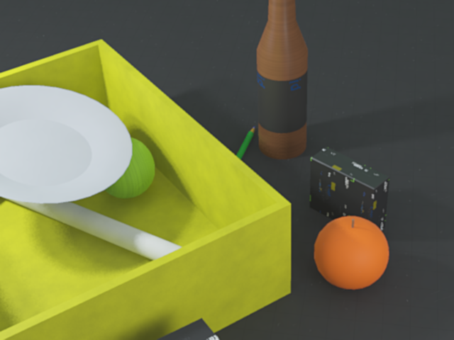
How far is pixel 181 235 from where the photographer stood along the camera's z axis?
3.172 ft

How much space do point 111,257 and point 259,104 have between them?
0.262 meters

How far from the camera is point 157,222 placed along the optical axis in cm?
98.6

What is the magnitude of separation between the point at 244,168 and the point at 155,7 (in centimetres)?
62.4

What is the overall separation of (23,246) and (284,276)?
0.987 feet

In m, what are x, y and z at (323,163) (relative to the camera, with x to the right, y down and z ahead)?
(0.105, -0.007, 0.946)

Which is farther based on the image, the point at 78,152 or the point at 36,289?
the point at 78,152

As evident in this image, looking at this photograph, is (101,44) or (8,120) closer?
(8,120)

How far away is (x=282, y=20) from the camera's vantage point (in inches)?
38.28

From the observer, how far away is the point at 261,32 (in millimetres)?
1334

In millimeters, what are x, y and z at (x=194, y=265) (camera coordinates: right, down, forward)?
(-29, 88, 788)

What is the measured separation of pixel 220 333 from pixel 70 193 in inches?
8.54

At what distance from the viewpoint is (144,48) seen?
1.310 metres

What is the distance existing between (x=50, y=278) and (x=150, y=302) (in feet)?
0.610

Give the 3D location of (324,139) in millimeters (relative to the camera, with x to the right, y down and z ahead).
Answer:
(125, -39, 1104)

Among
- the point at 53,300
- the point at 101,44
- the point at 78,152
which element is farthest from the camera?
the point at 101,44

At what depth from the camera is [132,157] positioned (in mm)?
979

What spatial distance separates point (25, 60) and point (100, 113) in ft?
1.090

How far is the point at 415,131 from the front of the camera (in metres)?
1.110

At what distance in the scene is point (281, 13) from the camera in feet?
3.174

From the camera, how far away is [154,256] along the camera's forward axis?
3.015 ft

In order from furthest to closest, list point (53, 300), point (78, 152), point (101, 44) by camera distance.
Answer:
1. point (101, 44)
2. point (78, 152)
3. point (53, 300)
